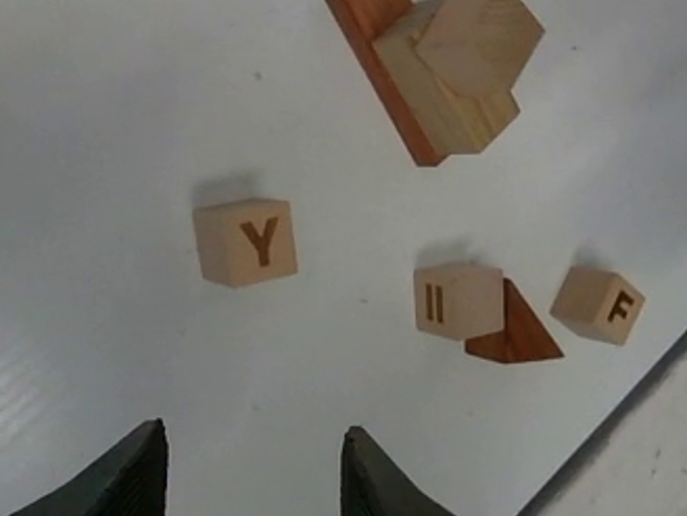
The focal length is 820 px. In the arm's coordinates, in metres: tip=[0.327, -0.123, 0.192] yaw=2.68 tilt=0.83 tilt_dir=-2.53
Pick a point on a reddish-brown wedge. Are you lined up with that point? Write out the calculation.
Reddish-brown wedge: at (518, 337)
Spot straight below the gripper: (44, 310)
Error right in the picture ≈ 0.219 m
Error up in the picture ≈ -0.023 m
Picture right, in the arm's axes = (cos(yaw), sin(yaw)) = (cos(2.68), sin(2.68)) = (-0.895, 0.445)
Picture up, in the arm's axes = (-sin(yaw), cos(yaw)) = (-0.445, -0.895)
Move = error right · picture right + error up · picture up = 0.219 · (-0.895, 0.445) + (-0.023) · (-0.445, -0.895) = (-0.186, 0.118) m
Target = tip + move = (0.327, -0.123) + (-0.186, 0.118) = (0.141, -0.005) m
Distance to move = √((-0.186)² + 0.118²) = 0.220 m
Lined up (within 0.02 m)? 0.220 ≥ 0.02, so no
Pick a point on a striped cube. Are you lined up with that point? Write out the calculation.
Striped cube: at (458, 299)
Spot straight below the gripper: (44, 310)
Error right in the picture ≈ 0.182 m
Error up in the picture ≈ -0.004 m
Picture right, in the arm's axes = (cos(yaw), sin(yaw)) = (cos(2.68), sin(2.68)) = (-0.895, 0.445)
Picture up, in the arm's axes = (-sin(yaw), cos(yaw)) = (-0.445, -0.895)
Move = error right · picture right + error up · picture up = 0.182 · (-0.895, 0.445) + (-0.004) · (-0.445, -0.895) = (-0.161, 0.085) m
Target = tip + move = (0.327, -0.123) + (-0.161, 0.085) = (0.166, -0.038) m
Distance to move = √((-0.161)² + 0.085²) = 0.182 m
Lined up (within 0.02 m)? 0.182 ≥ 0.02, so no
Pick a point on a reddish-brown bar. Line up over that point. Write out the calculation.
Reddish-brown bar: at (362, 42)
Spot straight below the gripper: (44, 310)
Error right in the picture ≈ 0.135 m
Error up in the picture ≈ 0.108 m
Picture right, in the arm's axes = (cos(yaw), sin(yaw)) = (cos(2.68), sin(2.68)) = (-0.895, 0.445)
Picture up, in the arm's axes = (-sin(yaw), cos(yaw)) = (-0.445, -0.895)
Move = error right · picture right + error up · picture up = 0.135 · (-0.895, 0.445) + 0.108 · (-0.445, -0.895) = (-0.169, -0.037) m
Target = tip + move = (0.327, -0.123) + (-0.169, -0.037) = (0.158, -0.160) m
Distance to move = √((-0.169)² + (-0.037)²) = 0.173 m
Lined up to begin with (within 0.02 m)? 0.173 ≥ 0.02, so no
